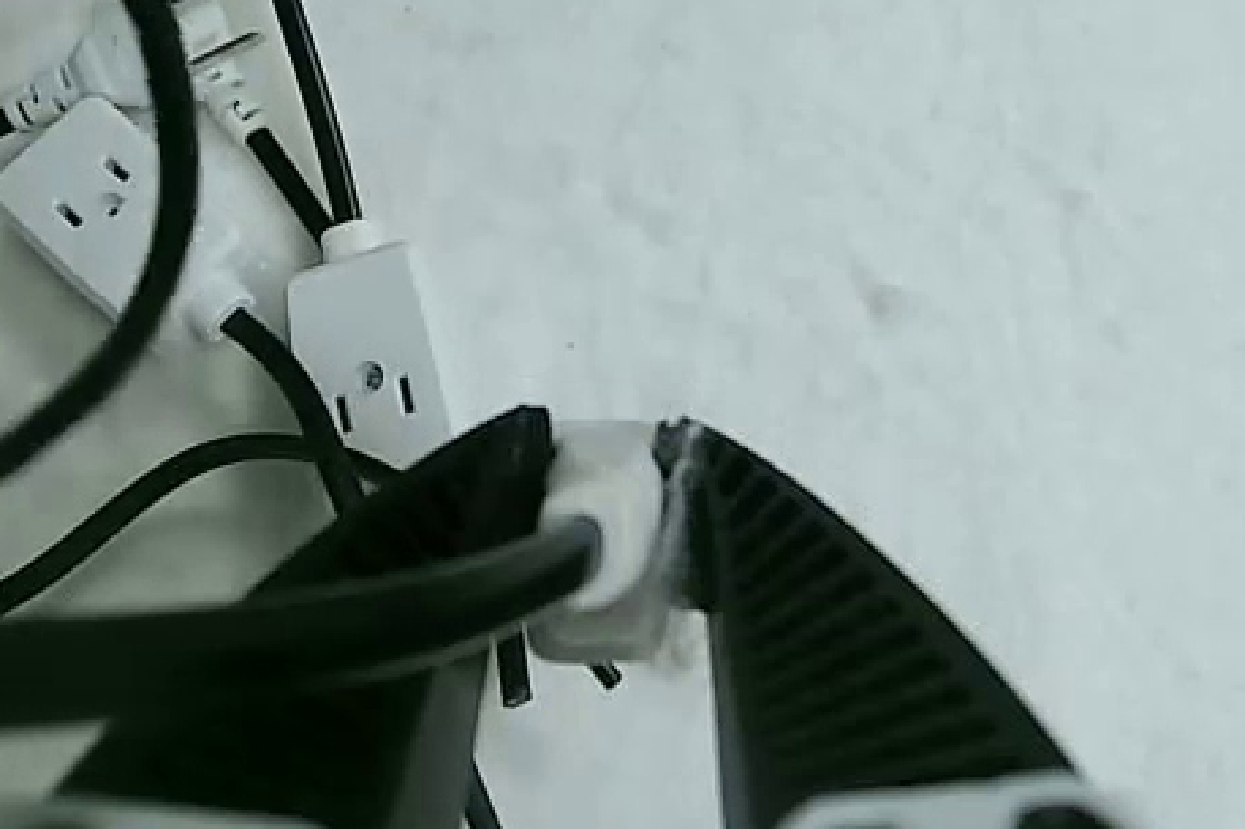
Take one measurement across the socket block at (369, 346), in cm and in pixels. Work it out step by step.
Actual size ≈ 2.3 cm
Opposite edges: (304, 366), (427, 329)
Apparent size = √((427 − 304)² + (366 − 329)²) = 128 px
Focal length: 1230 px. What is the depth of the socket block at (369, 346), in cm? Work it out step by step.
Depth = focal length × actual size / apparent size = 1230 × 2.3 / 128 = 22.1 cm
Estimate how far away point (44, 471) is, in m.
0.23
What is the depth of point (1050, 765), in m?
0.09
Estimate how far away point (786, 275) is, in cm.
24.8
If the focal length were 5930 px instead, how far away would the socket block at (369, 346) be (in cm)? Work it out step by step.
Depth = focal length × actual size / apparent size = 5930 × 2.3 / 128 = 106.6 cm
